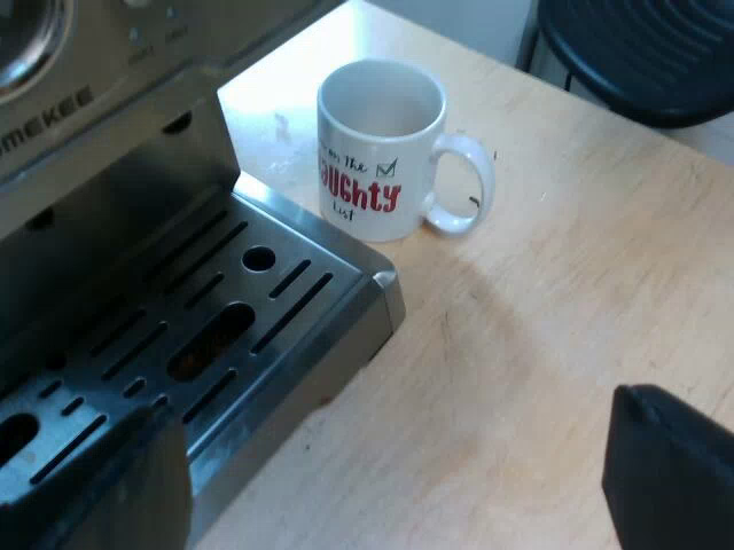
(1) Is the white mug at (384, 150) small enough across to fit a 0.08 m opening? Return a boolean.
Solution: false
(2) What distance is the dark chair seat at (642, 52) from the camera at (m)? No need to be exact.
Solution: 0.94
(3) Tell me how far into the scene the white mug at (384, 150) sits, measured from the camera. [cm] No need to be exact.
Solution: 41
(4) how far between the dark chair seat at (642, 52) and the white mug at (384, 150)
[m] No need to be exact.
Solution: 0.68
